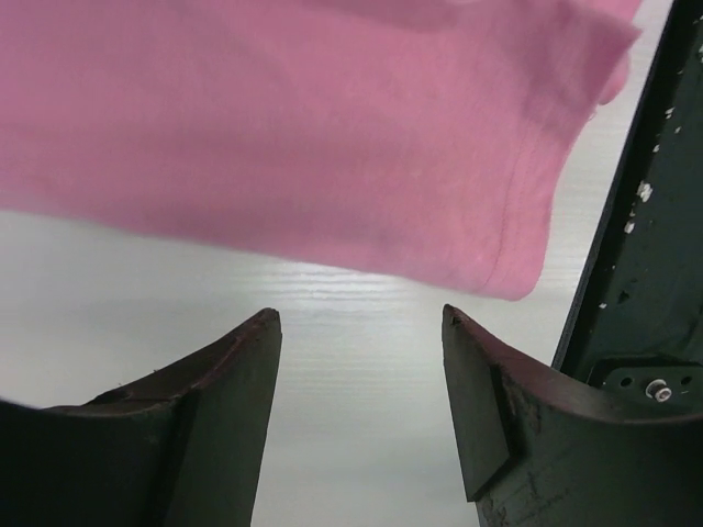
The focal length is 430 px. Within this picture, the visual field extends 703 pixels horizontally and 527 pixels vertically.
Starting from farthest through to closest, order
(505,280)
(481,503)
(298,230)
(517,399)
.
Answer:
(505,280) → (298,230) → (481,503) → (517,399)

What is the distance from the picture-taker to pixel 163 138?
0.535 feet

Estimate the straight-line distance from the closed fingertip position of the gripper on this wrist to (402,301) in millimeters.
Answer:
67

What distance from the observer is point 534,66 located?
0.584 ft

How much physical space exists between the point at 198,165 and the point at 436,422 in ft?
0.615

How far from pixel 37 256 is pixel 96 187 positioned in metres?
0.040

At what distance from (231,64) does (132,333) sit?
0.409 feet

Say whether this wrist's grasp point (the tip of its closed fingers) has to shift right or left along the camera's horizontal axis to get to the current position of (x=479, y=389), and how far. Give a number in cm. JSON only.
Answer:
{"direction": "right", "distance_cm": 2.8}

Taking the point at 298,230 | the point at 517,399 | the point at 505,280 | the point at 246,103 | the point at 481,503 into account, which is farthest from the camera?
the point at 505,280

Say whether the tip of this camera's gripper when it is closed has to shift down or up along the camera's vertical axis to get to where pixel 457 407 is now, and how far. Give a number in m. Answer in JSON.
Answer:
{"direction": "down", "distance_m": 0.023}

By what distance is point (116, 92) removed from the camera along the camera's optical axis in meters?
0.154

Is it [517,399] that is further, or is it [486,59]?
[486,59]

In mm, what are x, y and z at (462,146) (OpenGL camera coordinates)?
(46, 51, -186)

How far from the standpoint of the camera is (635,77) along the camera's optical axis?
0.187 metres

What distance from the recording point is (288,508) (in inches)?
10.07

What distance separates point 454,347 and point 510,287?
104mm

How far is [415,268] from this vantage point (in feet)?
0.677

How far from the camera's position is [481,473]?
0.100 metres

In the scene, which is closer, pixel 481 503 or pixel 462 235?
pixel 481 503

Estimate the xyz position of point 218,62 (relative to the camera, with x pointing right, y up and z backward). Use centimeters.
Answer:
(-5.1, 7.4, -15.6)

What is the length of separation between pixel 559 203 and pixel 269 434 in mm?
190

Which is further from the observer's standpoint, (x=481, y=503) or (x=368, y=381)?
(x=368, y=381)

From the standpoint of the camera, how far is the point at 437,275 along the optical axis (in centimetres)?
21.0

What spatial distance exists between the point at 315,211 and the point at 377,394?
0.109 meters

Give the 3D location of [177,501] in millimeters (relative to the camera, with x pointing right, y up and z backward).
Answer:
(-30, -39, -70)

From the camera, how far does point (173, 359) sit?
0.203 meters

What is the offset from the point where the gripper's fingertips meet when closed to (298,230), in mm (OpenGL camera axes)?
(-27, 34, -38)
